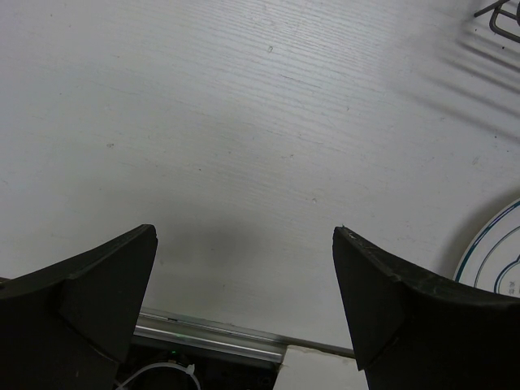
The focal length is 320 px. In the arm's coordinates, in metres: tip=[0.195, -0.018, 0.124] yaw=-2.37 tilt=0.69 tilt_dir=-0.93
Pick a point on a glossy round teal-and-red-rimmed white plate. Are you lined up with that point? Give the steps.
Glossy round teal-and-red-rimmed white plate: at (488, 267)
Spot straight below the gripper: (233, 189)
Gap right in the picture ≈ 0.236 m
Gap up in the picture ≈ -0.076 m
Picture right, in the arm's axes = (cos(yaw), sin(yaw)) = (cos(-2.37), sin(-2.37)) = (-0.717, -0.697)
Picture up, in the arm's axes = (-sin(yaw), cos(yaw)) = (0.697, -0.717)
Move = gap right × picture right + gap up × picture up = 0.236 × (-0.717, -0.697) + (-0.076) × (0.697, -0.717) = (-0.222, -0.110) m
Goal = tip + move = (0.195, -0.018) + (-0.222, -0.110) = (-0.027, -0.128) m
Length of the move = √((-0.222)² + (-0.110)²) = 0.248 m
Lined up (within 0.02 m)? 0.248 ≥ 0.02, so no
